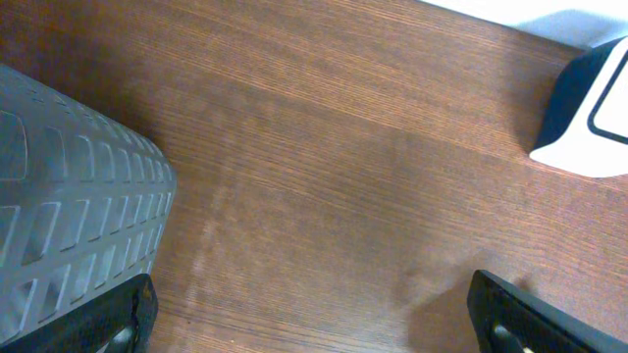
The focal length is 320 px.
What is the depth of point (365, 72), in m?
0.363
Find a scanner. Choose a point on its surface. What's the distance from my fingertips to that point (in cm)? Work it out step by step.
Where the fingertips would meet: at (311, 289), depth ≈ 9.5 cm
Scanner: at (589, 108), depth ≈ 29.7 cm
Forward = object depth − fingertip depth = 29.7 − 9.5 = 20.2 cm
Right of the fingertips ≈ 26.0 cm
Down from the fingertips ≈ -9.9 cm
Straight-line distance = √(forward² + right² + down²) = √(20.2² + 26.0² + (-9.9)²) = 34.4 cm
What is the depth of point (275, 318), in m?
0.353
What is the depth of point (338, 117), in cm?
36.1
